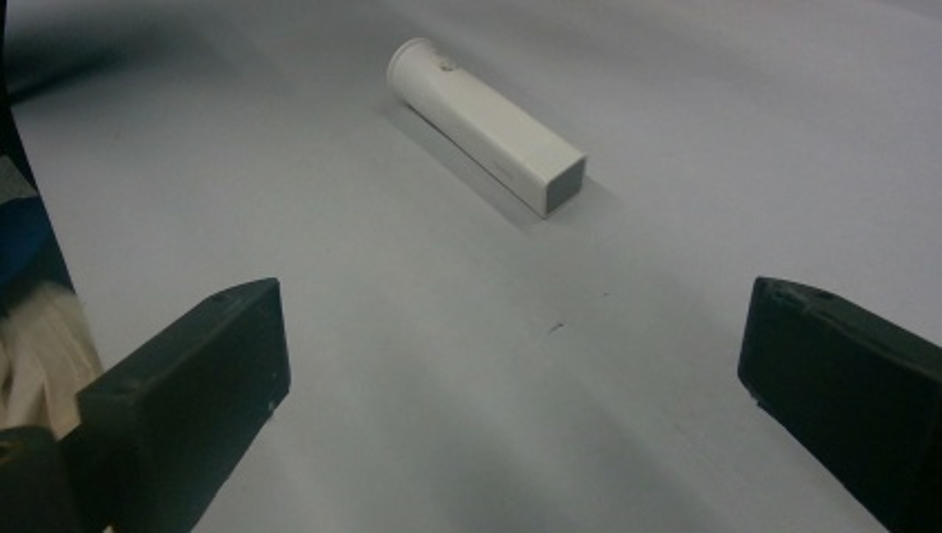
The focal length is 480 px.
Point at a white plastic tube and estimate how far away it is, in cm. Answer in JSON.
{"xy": [520, 152], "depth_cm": 15.9}
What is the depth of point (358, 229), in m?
0.18
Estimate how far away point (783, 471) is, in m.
0.12
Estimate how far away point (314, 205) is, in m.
0.19
